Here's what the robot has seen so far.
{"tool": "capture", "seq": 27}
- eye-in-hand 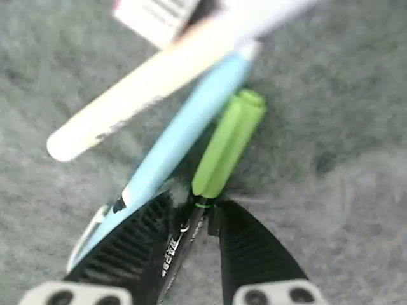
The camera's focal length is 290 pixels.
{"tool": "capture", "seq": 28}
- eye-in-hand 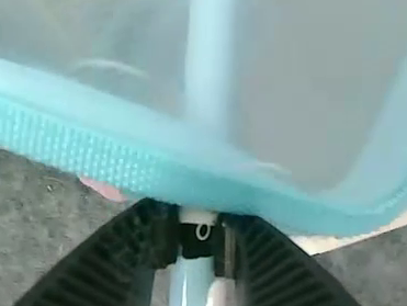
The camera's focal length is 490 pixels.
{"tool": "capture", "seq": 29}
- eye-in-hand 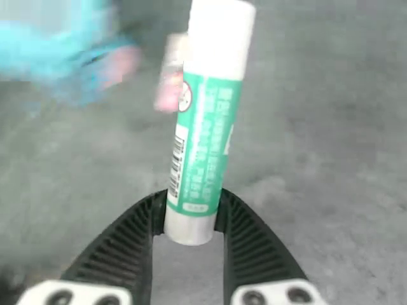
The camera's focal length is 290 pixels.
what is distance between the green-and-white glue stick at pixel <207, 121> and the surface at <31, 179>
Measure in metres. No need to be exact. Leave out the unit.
0.21
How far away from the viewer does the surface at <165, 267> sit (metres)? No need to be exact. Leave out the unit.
0.28
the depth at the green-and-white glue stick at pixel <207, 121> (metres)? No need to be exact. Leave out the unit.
0.09
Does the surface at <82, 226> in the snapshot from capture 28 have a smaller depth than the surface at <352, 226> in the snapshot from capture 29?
Yes
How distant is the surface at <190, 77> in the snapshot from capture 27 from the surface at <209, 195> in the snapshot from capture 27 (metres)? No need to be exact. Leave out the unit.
0.05
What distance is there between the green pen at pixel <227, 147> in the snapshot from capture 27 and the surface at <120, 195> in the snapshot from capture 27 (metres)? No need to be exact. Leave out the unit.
0.05
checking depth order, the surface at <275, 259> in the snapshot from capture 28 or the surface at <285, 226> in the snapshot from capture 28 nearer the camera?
surface at <275, 259> in the snapshot from capture 28
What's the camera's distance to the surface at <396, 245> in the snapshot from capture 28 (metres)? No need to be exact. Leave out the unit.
0.23
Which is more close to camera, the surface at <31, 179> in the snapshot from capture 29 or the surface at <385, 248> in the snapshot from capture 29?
surface at <31, 179> in the snapshot from capture 29
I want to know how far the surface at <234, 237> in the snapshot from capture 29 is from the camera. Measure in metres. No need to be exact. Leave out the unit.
0.10
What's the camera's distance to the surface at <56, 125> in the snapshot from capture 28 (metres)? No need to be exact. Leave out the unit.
0.11
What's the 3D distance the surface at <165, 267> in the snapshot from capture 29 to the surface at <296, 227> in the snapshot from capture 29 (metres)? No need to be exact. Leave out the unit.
0.13
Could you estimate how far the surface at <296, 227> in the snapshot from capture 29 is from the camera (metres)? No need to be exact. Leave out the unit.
0.28
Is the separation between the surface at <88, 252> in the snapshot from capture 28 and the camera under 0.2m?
Yes
